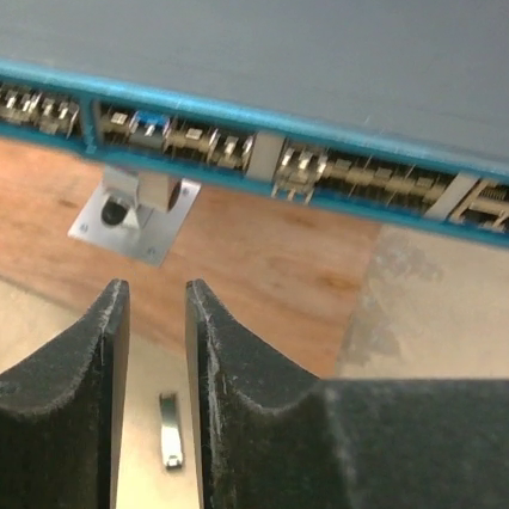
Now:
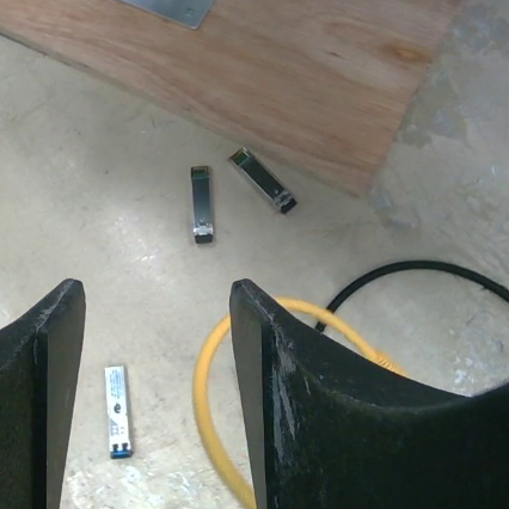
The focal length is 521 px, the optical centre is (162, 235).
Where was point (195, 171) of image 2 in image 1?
[163, 399]
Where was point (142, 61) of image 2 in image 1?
hidden
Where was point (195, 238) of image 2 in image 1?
[166, 467]
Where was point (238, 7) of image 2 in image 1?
[193, 247]
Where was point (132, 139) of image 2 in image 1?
hidden
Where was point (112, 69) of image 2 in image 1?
[86, 306]
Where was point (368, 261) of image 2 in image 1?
hidden
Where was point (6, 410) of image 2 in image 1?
on the gripper
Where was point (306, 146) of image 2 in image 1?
hidden
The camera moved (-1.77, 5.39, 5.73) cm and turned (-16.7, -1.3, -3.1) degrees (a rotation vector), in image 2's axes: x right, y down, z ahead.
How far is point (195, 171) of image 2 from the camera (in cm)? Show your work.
Match in image 1: (163, 399)
Lens distortion: small
With the camera's turn undone = (163, 399) rotated by (16.7, 1.3, 3.1) degrees = (170, 242)
Parallax in y = 242 - 171 = 71 px
Pixels from centre = 242 - 235 = 7 px
Depth = (focal length * move down - pixels from centre * move ahead) / parallax = (521 * 5.39 - 7 * 5.73) / 71 = (2808.19 - 40.11) / 71 = 2768.08 / 71 = 39.0 cm
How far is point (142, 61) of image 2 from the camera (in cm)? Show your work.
Match in image 1: hidden, so can't triangulate
Depth by eye: about 40.9 cm
